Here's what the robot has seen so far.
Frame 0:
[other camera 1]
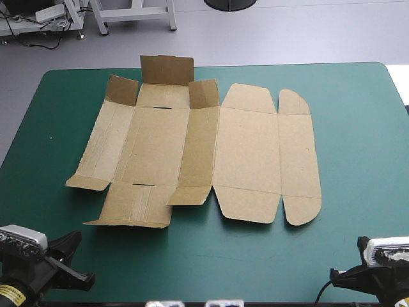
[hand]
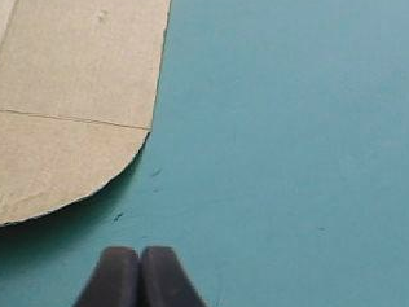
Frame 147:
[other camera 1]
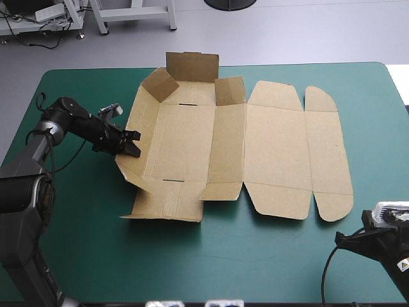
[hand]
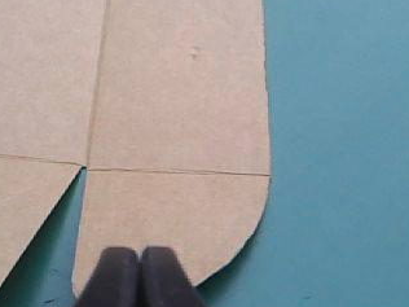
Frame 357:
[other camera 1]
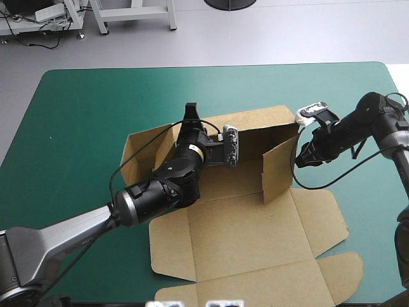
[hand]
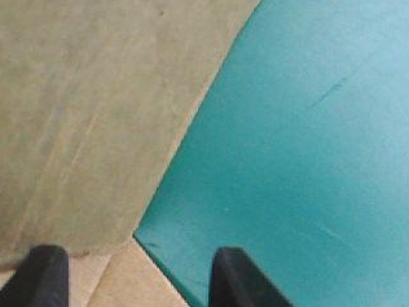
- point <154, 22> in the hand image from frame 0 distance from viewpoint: 40.6 centimetres
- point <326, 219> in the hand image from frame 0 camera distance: 34.1 centimetres
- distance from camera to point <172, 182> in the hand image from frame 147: 34.2 centimetres
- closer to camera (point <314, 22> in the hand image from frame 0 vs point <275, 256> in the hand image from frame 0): point <275, 256> in the hand image from frame 0
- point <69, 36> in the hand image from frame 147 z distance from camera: 39.4 centimetres
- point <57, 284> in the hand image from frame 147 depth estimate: 30.8 centimetres
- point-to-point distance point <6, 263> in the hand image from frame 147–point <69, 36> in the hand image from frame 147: 15.6 centimetres
